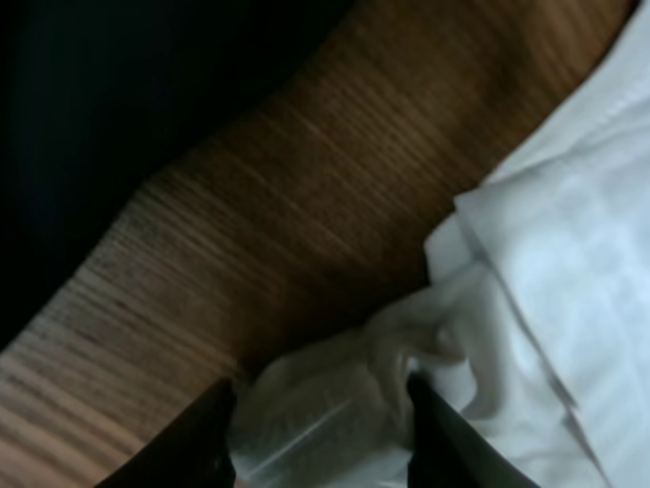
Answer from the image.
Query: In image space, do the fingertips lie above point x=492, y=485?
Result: Yes.
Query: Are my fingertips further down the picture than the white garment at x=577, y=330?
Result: Yes.
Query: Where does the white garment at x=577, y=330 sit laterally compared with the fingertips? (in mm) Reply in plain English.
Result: Lining my fingers up with the white garment at x=577, y=330 takes a sideways move of 65 mm right.
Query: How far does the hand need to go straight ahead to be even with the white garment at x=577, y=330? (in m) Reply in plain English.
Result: The approach depth from the fingertips to the white garment at x=577, y=330 is about 0.019 m.
